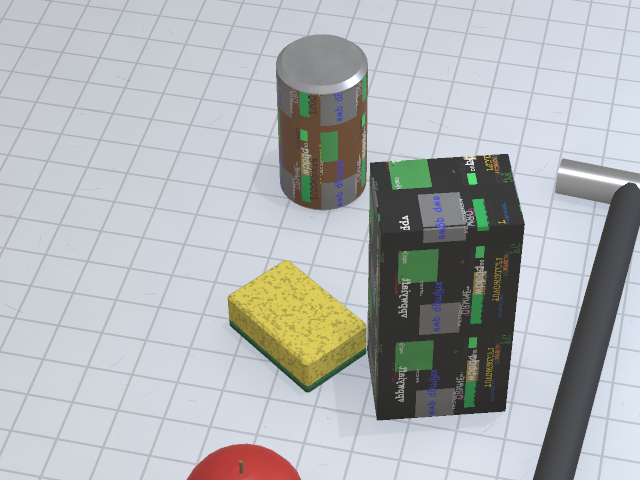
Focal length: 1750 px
> distance from camera to the box @ (442, 284)?
1.08 m
> is the point at (402, 99) closer than 3 m to the camera
Return a boolean.
true
> From this vantage point, how far off is the point at (338, 43)?
1.26 m
> How far from the sponge @ (297, 325) is the box @ (442, 284)?
0.15 m
